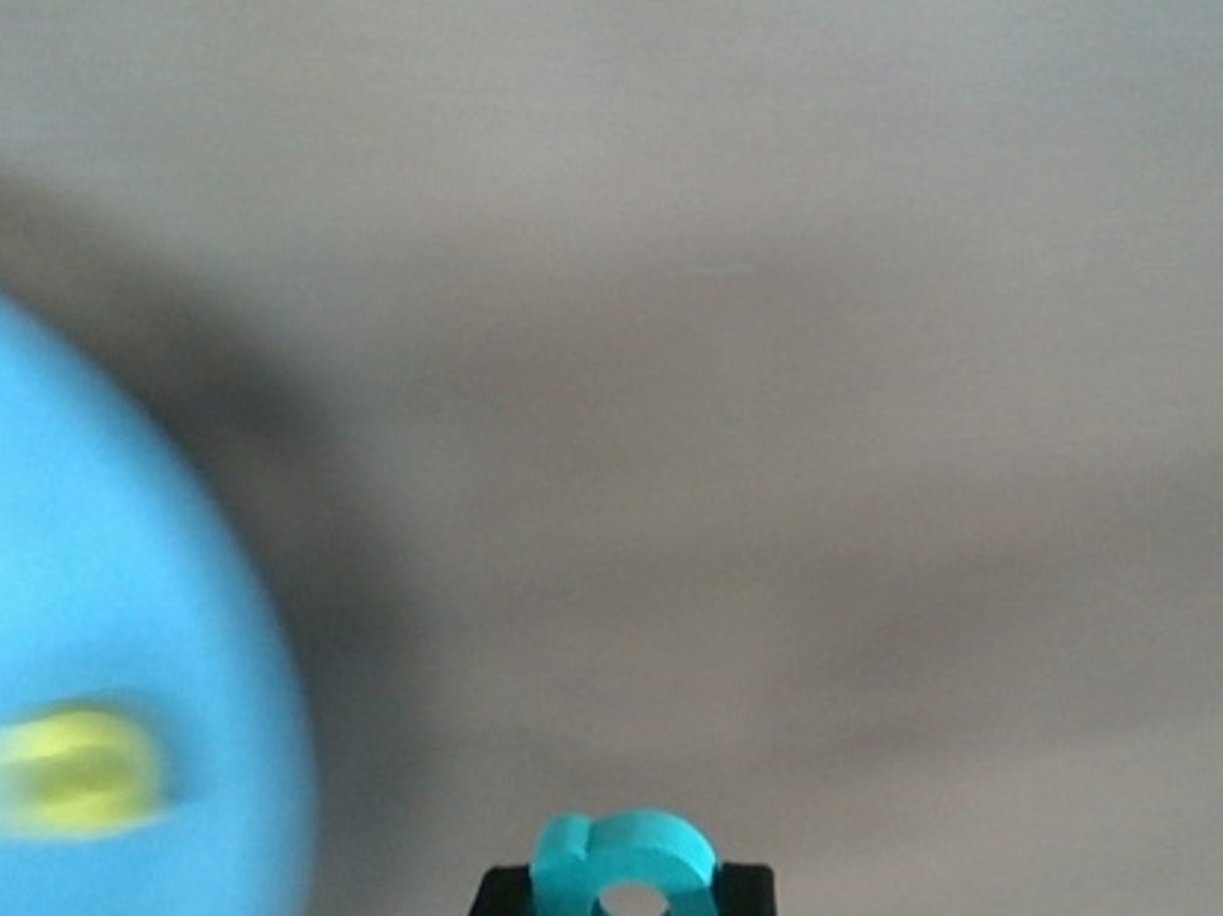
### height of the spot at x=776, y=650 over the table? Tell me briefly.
It's 0.000 m up.

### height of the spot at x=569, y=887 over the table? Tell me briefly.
Its height is 0.071 m.

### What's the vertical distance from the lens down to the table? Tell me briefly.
It's 0.192 m up.

